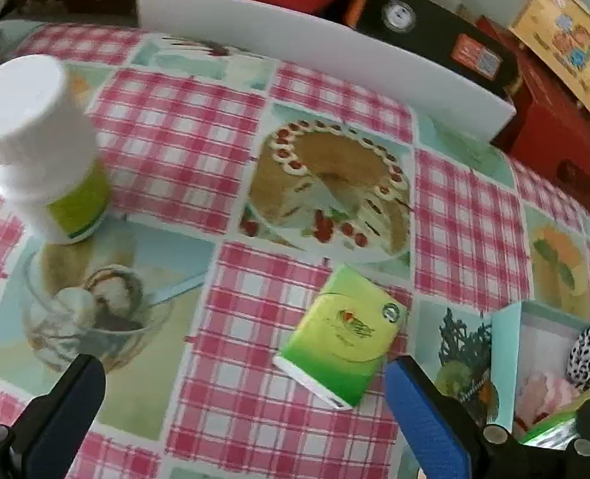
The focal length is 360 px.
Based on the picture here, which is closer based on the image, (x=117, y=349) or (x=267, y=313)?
(x=117, y=349)

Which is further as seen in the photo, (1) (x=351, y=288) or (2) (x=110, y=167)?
(2) (x=110, y=167)

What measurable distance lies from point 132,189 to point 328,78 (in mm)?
192

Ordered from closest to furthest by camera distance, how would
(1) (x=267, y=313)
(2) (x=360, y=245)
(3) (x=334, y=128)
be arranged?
(1) (x=267, y=313)
(2) (x=360, y=245)
(3) (x=334, y=128)

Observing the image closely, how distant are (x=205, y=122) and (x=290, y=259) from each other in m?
0.114

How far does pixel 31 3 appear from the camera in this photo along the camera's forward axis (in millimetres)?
366

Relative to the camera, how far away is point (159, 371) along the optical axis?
0.165 m

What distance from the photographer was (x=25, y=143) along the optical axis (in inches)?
4.06

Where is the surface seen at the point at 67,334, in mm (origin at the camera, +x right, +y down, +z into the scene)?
(-119, 50, 160)

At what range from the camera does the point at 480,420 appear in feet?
0.640

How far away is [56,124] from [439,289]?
235 mm

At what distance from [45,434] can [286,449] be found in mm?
132

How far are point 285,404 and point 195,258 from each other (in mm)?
94

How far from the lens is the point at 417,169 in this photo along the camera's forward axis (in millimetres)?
272

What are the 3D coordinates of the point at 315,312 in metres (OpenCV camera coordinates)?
(0.010, 0.036, 0.178)

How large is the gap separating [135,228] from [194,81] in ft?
0.430

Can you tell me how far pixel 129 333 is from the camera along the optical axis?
17.0 cm

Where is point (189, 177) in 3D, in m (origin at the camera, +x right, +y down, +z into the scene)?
(-0.066, -0.040, 0.220)

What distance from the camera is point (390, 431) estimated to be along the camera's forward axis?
0.180m

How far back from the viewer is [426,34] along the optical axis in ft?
0.951

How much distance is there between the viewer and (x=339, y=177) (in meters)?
0.249

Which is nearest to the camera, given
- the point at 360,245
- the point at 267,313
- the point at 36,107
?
the point at 36,107

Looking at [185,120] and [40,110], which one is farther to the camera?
[185,120]
